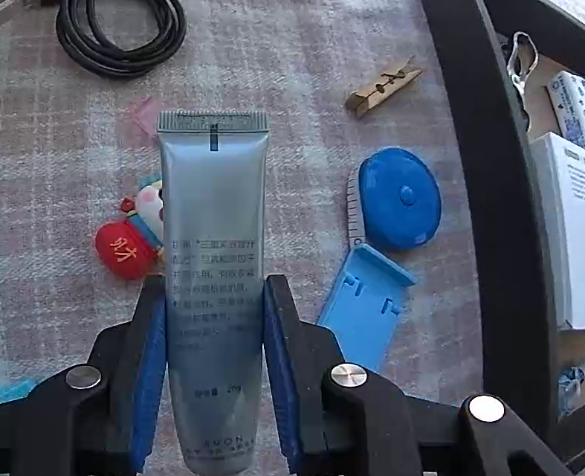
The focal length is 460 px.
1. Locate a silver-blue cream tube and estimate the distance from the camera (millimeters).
column 214, row 216, 109 mm
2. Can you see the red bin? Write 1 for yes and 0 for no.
0
